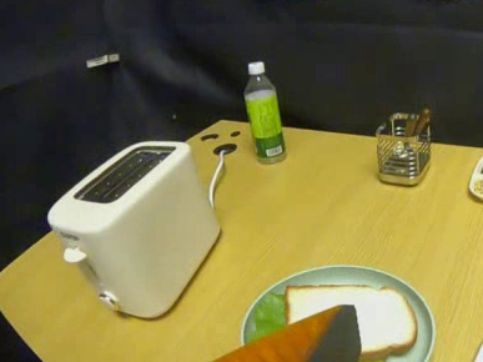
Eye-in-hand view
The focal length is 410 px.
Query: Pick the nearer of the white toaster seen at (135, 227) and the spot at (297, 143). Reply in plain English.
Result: The white toaster seen at (135, 227) is nearer the lens.
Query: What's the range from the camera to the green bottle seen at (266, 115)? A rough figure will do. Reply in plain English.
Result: Close to 78 cm.
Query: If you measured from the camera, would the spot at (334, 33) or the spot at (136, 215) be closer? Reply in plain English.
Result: The spot at (136, 215) is the nearer one.
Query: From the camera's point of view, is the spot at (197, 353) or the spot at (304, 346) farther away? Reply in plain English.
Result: The spot at (197, 353).
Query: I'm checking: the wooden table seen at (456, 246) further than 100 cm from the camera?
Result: no
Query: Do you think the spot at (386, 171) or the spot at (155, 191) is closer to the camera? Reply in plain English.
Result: The spot at (155, 191) is nearer the lens.
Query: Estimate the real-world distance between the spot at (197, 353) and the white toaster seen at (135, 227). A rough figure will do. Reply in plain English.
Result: 16 cm
